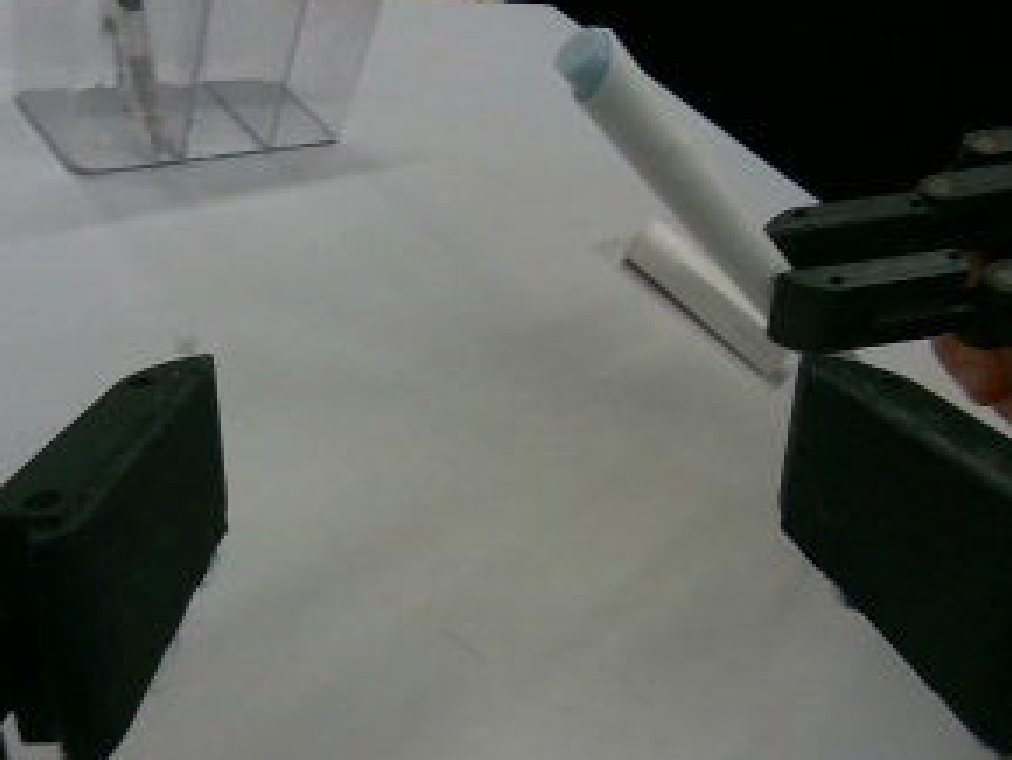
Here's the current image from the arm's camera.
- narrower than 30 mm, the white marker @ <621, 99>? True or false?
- true
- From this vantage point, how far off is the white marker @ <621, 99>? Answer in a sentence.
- The range from the camera to the white marker @ <621, 99> is 143 mm.
